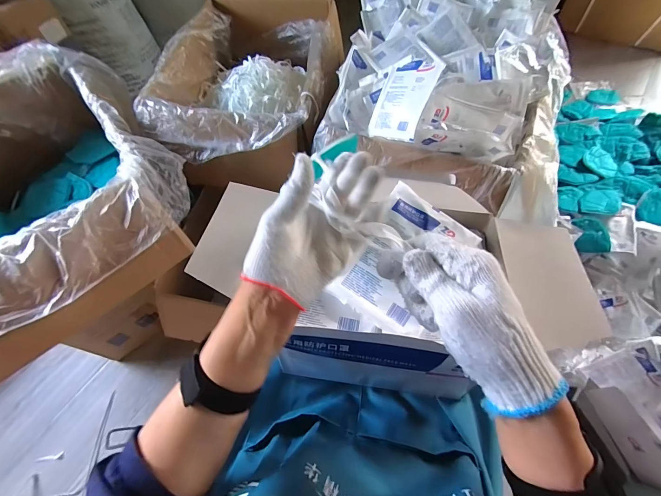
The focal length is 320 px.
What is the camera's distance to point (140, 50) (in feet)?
5.44

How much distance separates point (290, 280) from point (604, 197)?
1216 millimetres

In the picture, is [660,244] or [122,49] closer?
[660,244]

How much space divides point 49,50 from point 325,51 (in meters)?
0.73

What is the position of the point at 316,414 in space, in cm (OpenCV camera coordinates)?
(-1.7, 19.7, 38.4)

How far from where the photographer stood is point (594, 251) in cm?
98.6

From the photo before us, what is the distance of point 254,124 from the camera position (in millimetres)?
756

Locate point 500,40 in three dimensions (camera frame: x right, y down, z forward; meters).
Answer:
(0.392, -0.479, 0.747)

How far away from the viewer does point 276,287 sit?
261 mm

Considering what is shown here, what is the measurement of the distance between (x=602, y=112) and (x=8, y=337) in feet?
6.35

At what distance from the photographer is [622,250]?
952 mm

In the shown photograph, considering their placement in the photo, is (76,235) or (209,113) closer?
(76,235)

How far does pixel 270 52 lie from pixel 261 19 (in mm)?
105

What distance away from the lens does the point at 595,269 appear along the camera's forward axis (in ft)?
3.24

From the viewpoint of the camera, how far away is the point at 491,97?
2.208ft

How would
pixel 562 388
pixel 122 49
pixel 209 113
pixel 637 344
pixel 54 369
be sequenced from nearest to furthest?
pixel 562 388 < pixel 209 113 < pixel 637 344 < pixel 54 369 < pixel 122 49

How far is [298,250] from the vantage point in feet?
0.89

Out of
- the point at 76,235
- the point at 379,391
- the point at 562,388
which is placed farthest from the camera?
the point at 76,235

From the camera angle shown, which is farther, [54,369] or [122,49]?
[122,49]

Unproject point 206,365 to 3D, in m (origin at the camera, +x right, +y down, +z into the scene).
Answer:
(-0.104, 0.099, 0.272)

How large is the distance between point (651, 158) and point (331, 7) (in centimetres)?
119.3

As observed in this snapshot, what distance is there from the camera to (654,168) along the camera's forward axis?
1.07 meters

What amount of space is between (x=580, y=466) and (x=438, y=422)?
22.4 centimetres
